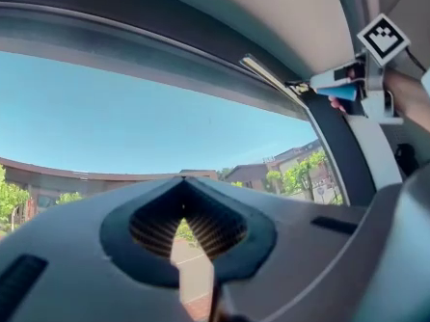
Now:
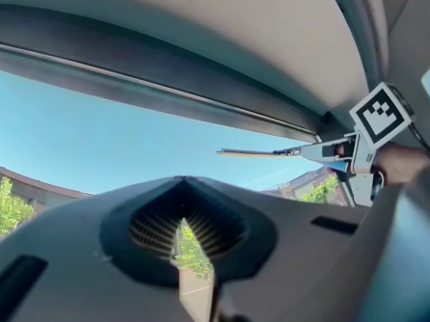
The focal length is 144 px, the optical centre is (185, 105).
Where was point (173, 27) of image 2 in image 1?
out of view
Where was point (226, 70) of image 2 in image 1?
[217, 24]
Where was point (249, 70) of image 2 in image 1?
[240, 26]
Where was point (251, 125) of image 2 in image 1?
[241, 83]
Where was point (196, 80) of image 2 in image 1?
[188, 30]
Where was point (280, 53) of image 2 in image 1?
[270, 11]
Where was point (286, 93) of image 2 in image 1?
[275, 55]
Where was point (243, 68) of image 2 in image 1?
[234, 24]
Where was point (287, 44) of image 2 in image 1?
[277, 3]
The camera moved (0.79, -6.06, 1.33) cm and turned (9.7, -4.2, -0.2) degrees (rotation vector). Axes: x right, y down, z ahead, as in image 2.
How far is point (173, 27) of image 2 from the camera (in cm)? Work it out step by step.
Match in image 1: out of view, so can't triangulate
Depth by eye ~ 26.3 cm
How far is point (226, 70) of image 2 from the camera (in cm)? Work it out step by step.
Match in image 1: (217, 24)
Lens distortion: too large to triangulate
Depth by eye ~ 34.3 cm
